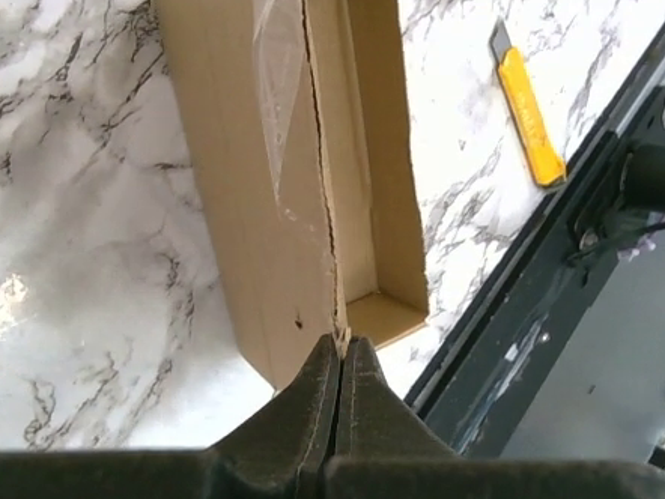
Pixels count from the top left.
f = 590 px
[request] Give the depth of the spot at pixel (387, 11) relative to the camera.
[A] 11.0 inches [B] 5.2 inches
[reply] A
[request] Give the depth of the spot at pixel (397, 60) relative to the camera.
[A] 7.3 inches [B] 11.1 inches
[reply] B
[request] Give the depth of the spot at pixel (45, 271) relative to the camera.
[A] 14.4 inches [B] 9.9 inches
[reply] B
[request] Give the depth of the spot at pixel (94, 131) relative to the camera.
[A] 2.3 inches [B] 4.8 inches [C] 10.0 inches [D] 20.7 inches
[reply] C
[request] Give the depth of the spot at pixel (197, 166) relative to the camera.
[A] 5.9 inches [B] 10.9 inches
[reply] B
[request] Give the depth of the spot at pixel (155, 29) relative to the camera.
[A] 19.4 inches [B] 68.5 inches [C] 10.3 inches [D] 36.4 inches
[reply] C
